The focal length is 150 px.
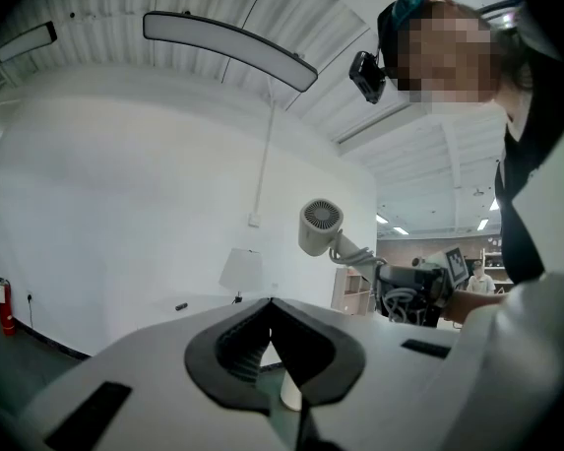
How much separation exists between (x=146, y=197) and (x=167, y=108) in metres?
0.78

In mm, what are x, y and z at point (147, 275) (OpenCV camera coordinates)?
(-838, 314, 690)

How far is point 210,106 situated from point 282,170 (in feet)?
2.90

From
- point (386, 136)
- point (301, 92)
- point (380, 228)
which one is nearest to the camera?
point (301, 92)

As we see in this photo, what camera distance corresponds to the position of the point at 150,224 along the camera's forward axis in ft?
2.42

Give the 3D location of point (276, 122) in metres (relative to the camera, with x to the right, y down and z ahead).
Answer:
(-0.045, -1.065, 1.360)

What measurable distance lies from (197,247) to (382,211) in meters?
4.50

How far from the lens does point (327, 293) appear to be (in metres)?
1.46

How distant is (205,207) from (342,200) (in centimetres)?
150.1

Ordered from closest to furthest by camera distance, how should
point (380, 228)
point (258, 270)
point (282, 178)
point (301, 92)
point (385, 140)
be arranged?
point (258, 270)
point (301, 92)
point (282, 178)
point (385, 140)
point (380, 228)

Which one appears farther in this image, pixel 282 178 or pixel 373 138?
pixel 373 138

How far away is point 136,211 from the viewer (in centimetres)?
69.4

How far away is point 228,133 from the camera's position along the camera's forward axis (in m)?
1.08

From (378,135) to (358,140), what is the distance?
0.27 m

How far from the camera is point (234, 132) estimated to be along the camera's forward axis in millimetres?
1111

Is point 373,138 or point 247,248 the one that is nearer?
point 247,248

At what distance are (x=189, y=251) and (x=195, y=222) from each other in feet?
0.66

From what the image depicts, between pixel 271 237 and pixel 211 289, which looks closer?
pixel 211 289

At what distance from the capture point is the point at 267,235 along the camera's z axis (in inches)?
45.93

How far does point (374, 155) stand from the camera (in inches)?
76.19

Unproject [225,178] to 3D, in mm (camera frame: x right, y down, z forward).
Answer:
(-416, -354, 1037)

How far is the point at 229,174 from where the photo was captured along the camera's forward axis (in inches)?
41.61

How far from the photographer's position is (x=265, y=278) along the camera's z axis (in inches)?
43.96
